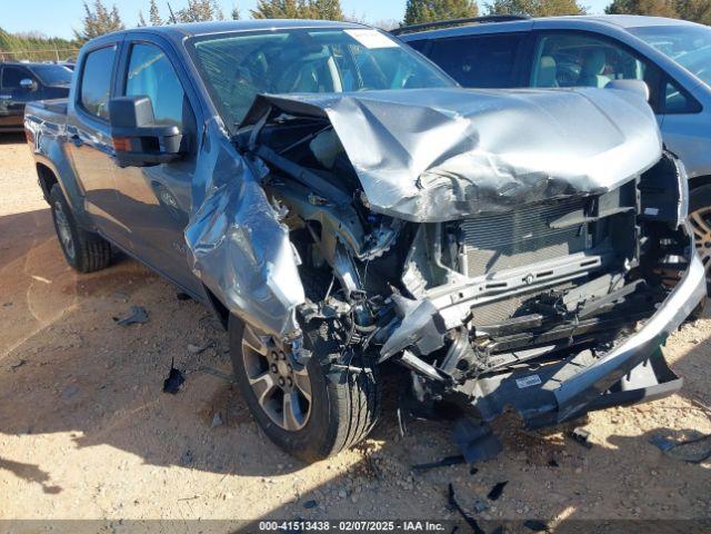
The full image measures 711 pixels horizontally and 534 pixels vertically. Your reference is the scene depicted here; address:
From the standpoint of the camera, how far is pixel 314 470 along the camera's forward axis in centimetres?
281

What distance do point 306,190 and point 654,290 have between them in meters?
1.72

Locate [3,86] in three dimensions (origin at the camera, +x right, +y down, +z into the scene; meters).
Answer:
(-7.69, -3.95, 13.24)

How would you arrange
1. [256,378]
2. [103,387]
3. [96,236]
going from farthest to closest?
1. [96,236]
2. [103,387]
3. [256,378]

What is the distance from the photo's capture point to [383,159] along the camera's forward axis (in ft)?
7.57

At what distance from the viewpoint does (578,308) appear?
264 cm

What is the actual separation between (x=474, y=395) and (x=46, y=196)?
489 centimetres

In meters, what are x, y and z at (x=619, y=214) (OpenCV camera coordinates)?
(1.28, -0.26, 2.94)

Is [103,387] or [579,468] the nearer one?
[579,468]

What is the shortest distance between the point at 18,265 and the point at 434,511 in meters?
5.13

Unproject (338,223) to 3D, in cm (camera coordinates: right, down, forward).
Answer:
(-7, -17, 238)

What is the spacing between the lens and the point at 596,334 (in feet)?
8.96

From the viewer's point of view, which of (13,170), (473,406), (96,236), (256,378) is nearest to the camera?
(473,406)

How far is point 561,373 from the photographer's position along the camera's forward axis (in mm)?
2475

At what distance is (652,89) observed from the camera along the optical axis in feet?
13.8

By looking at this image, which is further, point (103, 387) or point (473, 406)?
point (103, 387)

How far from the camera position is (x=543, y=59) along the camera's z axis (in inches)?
191

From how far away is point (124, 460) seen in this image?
3004 mm

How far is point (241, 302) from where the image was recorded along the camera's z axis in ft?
7.79

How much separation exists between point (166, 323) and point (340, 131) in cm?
255

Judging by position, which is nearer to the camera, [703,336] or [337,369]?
[337,369]

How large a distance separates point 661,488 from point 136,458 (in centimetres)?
242

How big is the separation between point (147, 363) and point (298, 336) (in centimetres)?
193
